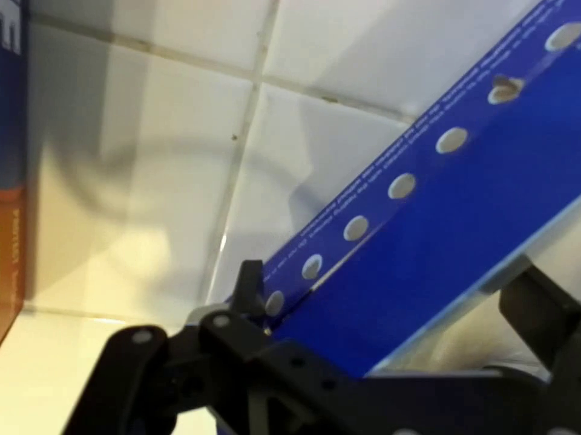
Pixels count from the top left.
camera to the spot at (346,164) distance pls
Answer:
16.6 cm.
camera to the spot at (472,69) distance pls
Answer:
15.1 cm.
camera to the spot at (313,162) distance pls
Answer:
16.4 cm.
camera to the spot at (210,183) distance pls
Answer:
16.2 cm.
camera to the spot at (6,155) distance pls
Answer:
12.9 cm.
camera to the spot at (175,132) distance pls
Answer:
15.1 cm.
